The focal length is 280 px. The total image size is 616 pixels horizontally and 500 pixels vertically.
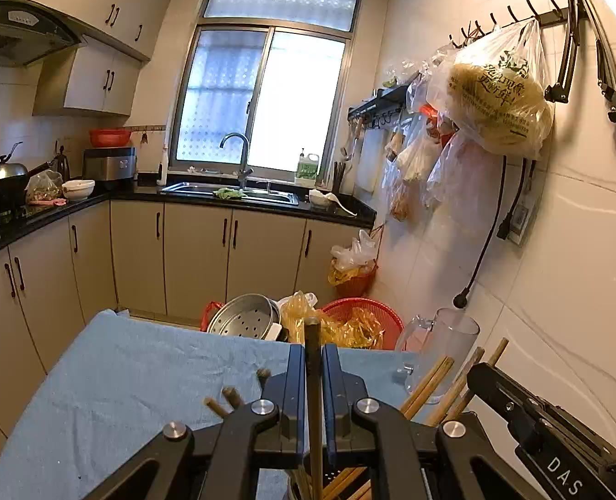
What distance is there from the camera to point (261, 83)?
1.706 m

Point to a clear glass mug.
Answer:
(441, 346)

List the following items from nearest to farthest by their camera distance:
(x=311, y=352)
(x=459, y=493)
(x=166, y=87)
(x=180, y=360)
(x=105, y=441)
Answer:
(x=459, y=493)
(x=311, y=352)
(x=105, y=441)
(x=180, y=360)
(x=166, y=87)

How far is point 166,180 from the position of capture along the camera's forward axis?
163.9cm

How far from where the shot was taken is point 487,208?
0.549m

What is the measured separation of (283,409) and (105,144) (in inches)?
76.59

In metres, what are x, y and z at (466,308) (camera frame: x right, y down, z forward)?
(0.395, 0.136, 0.607)

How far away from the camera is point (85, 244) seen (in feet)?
3.459

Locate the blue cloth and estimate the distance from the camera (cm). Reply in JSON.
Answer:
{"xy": [125, 392], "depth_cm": 29.3}

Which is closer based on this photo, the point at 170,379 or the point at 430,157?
the point at 170,379

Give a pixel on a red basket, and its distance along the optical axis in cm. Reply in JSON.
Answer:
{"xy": [364, 313], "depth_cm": 90.3}

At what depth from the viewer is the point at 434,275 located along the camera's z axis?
2.588 ft

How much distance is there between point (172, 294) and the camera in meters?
1.450

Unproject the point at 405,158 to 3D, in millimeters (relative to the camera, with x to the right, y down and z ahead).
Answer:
(314, -305, 845)

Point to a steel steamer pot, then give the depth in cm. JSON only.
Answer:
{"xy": [244, 316], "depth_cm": 85.1}

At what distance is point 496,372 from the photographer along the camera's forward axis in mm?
124

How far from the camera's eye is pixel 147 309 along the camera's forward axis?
57.88 inches

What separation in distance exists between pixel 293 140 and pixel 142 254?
1225mm

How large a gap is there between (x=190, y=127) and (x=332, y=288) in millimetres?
1508

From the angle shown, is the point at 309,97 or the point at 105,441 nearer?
the point at 105,441

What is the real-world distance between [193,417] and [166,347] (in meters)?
0.149
